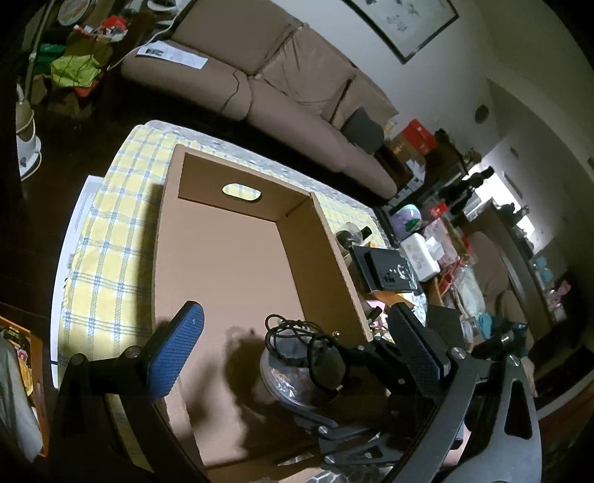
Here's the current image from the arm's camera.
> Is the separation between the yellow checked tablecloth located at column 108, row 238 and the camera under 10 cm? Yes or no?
No.
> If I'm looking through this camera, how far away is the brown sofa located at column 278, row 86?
114.5 cm.
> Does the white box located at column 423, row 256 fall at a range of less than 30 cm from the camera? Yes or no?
No.
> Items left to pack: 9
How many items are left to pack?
9 items
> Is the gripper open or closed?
It is open.
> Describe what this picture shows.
A gripper reaches over an open cardboard box holding a round object and a coiled black cable, on a table with a checked cloth in a cluttered living room.
